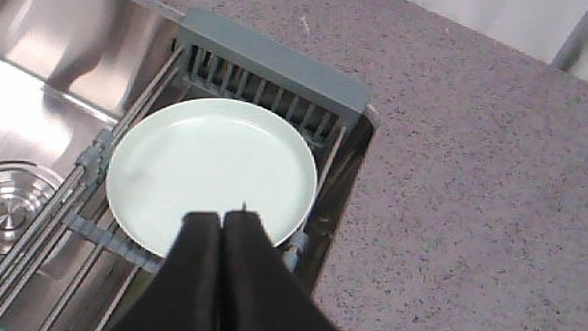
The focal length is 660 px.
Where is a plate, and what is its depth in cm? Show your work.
Location: (208, 154)
Endpoints: (107, 185), (313, 163)
Span in the image = √((313 - 107)² + (185 - 163)²) = 207 px
Actual span ≈ 18.0 cm
Distance = focal length × actual span / span in the image = 660 × 18.0 / 207 = 57.4 cm
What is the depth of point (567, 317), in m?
0.502
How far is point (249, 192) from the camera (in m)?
0.579
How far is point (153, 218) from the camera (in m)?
0.561
